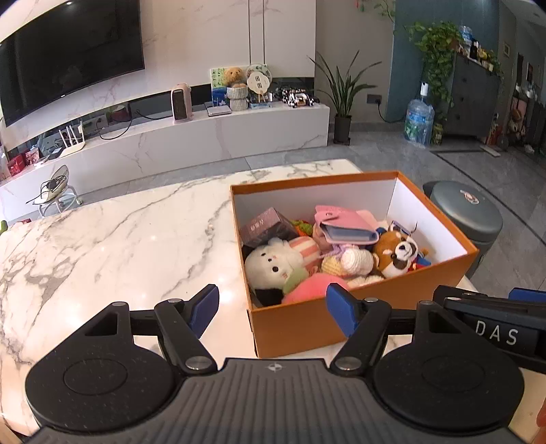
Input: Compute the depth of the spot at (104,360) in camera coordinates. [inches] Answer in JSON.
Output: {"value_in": 2.0}
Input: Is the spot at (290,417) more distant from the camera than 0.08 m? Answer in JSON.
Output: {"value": false}
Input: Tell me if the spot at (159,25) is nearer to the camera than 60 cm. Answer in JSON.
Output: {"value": false}
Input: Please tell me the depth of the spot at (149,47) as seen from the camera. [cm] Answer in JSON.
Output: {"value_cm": 118.2}
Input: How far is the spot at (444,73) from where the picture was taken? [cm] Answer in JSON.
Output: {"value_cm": 161.8}
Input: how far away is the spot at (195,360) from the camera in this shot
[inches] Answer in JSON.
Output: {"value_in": 2.4}
